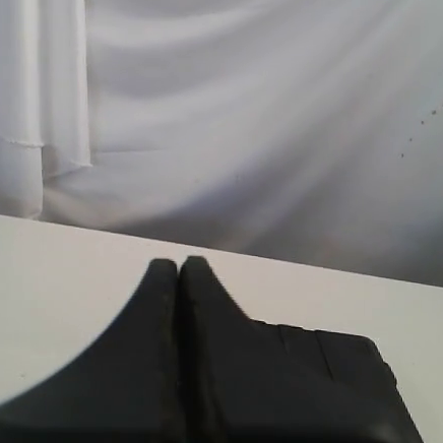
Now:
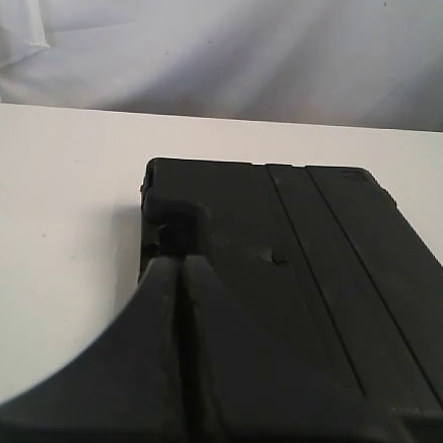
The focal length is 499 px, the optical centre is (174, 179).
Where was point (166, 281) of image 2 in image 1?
on the gripper
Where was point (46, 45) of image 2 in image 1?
[90, 164]
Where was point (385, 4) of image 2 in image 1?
[402, 157]
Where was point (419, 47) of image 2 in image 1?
[434, 197]
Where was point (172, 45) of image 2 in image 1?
[202, 174]
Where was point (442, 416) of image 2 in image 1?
out of view
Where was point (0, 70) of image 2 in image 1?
[45, 182]
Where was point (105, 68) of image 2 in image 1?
[139, 188]
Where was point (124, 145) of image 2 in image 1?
hidden
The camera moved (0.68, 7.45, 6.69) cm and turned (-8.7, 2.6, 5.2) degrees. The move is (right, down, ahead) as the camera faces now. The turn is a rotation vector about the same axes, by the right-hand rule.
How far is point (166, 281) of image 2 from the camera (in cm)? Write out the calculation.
In image 1: it moves with the camera, so can't triangulate
Depth by eye ≈ 10.1 cm
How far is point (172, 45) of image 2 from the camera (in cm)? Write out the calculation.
In image 1: (202, 174)
Lens distortion: small
With the camera's turn undone = (202, 174) rotated by (8.7, -2.6, -5.2) degrees = (175, 96)
Shift in y = 96 - 45 = 51 px
Pixels from centre = 96 - 179 = -83 px
Depth = (focal length × move down - pixels from centre × move ahead) / shift = (499 × 7.45 - (-83) × 6.69) / 51 = (3717.55 - (-555.27)) / 51 = 4272.82 / 51 = 83.8 cm
